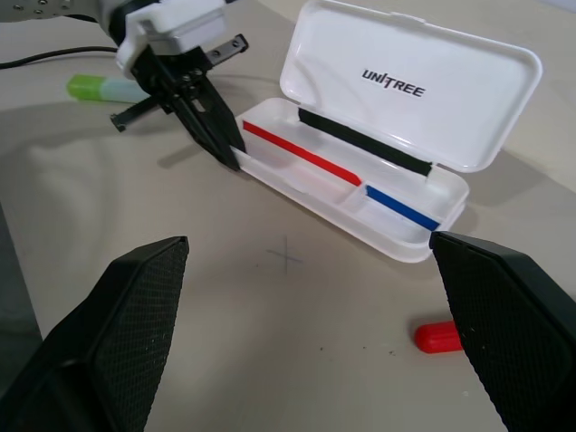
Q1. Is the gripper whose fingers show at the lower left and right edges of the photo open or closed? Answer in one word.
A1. Open

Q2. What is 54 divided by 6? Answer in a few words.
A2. It is nine.

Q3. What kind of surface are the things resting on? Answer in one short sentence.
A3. They are resting on a plain, light greyish-beige tabletop.

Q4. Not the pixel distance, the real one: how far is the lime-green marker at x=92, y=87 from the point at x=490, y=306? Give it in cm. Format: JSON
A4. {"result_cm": 39.1}

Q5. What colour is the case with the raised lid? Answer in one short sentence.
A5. The case is white.

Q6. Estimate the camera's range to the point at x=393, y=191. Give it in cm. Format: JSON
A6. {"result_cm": 28.7}

